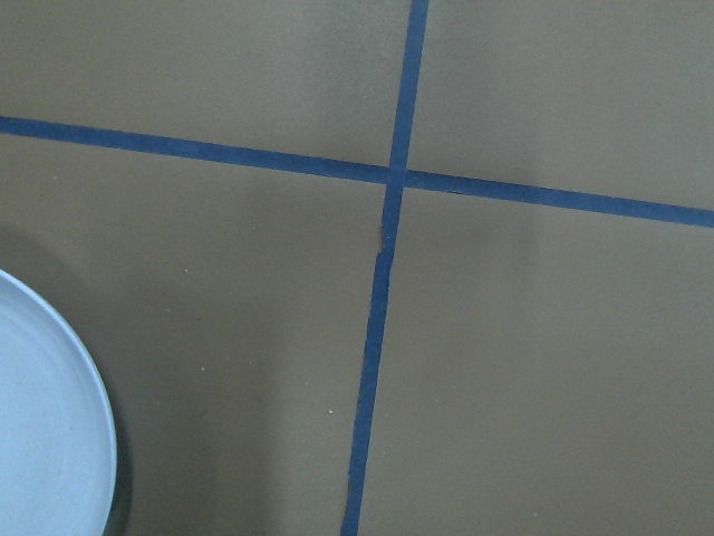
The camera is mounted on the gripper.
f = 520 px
I'd like the distance from the camera to point (172, 383). Use cm. 30.0 cm.
Measure the straight-line distance from point (394, 269) to point (172, 383). Use cm. 14.5 cm.
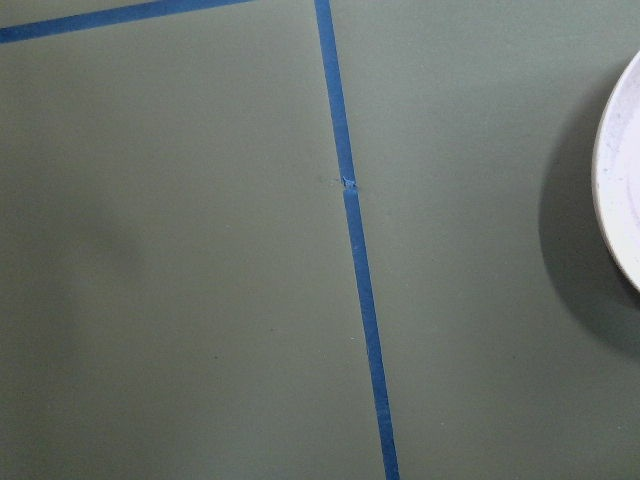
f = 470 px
I'd like the distance from the camera to point (248, 195). Use cm. 31.7 cm.
Measure the straight-line distance from point (588, 457) to point (106, 340). Use cm. 35.6 cm.
